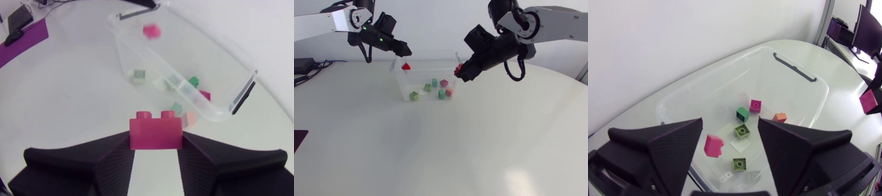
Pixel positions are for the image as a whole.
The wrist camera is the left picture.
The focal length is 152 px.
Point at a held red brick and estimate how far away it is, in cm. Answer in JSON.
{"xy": [155, 131], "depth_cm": 8.8}
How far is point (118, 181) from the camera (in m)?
0.064
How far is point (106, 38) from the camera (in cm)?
49.0
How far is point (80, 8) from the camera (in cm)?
62.0
